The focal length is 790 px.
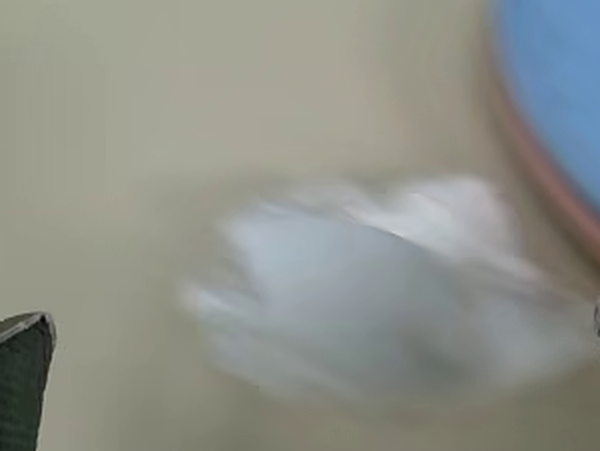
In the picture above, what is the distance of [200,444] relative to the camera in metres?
0.15

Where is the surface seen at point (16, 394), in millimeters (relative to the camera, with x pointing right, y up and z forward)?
(-31, -19, 85)

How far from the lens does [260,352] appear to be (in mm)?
164

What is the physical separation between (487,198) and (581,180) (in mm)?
25

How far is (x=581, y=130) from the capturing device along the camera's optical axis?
7.20 inches

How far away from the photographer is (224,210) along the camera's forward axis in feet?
0.62

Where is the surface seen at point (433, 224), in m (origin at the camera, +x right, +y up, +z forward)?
(0.030, 0.000, 0.180)

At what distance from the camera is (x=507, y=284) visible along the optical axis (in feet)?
0.55

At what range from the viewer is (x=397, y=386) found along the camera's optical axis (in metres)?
0.16

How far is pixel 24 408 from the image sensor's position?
8.8 centimetres

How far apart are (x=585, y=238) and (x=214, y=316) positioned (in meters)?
0.08

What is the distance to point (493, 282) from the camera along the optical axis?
168 millimetres

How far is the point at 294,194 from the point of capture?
0.627 feet

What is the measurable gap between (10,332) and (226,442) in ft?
0.24

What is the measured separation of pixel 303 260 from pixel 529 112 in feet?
0.19

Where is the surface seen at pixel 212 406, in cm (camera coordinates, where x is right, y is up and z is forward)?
(-1.7, -3.6, 15.4)

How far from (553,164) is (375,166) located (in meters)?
0.04
